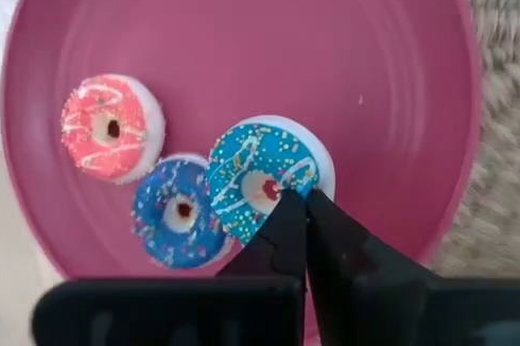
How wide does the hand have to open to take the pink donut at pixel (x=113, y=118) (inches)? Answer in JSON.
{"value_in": 1.9}
